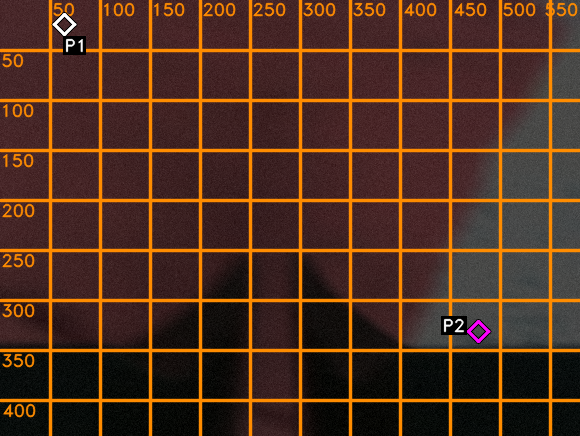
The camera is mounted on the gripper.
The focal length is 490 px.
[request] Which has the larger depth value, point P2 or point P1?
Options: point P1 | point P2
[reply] point P2
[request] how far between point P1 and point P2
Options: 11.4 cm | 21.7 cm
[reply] 21.7 cm
